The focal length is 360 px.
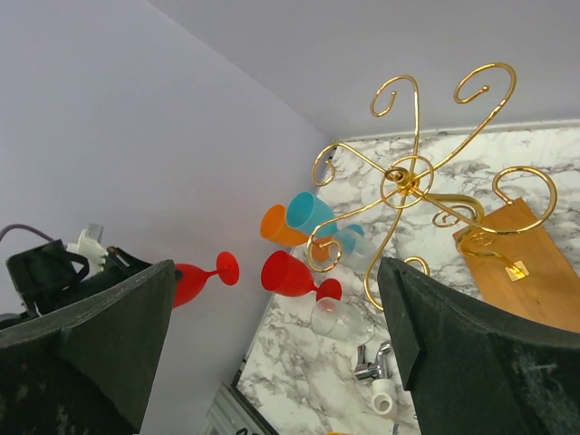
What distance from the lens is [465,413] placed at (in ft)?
0.255

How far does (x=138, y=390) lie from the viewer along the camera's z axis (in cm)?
11.2

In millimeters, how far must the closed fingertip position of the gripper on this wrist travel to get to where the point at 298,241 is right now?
653

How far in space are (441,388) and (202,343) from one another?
89.3cm

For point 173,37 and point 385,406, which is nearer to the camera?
point 385,406

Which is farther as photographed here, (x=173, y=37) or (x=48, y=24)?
(x=173, y=37)

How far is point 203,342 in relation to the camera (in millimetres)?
898

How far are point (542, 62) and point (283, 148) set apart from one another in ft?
1.965

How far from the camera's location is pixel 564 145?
560mm

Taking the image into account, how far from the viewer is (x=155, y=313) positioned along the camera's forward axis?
0.126m

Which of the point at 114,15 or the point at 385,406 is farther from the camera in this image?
the point at 114,15

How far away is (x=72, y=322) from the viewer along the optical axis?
0.084 metres

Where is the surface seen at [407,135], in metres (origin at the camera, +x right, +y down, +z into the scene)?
(0.266, -0.196, 0.822)

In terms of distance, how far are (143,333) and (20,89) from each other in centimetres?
72.7

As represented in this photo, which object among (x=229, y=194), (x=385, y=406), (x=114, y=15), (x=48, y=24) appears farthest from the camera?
(x=229, y=194)

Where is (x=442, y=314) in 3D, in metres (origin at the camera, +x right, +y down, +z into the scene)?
(0.037, 0.023, 0.088)

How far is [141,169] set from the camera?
0.762 metres

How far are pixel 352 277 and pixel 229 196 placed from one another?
36.0cm

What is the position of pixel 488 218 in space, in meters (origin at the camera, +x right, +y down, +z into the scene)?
(0.323, -0.002, 0.580)

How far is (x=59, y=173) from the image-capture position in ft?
2.221

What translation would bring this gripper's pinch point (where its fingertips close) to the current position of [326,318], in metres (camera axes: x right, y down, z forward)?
(0.066, 0.156, 0.484)

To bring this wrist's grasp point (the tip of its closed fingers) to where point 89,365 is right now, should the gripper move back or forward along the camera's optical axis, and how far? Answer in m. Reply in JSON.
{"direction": "back", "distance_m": 0.063}

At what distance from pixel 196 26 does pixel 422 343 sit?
83.9cm

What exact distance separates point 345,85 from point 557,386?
2.557 ft

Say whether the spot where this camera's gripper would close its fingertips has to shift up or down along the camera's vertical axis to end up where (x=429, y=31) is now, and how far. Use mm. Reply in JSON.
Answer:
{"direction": "up", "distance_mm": 306}

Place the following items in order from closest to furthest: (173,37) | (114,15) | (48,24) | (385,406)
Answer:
(385,406), (48,24), (114,15), (173,37)

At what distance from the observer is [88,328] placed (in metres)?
0.085
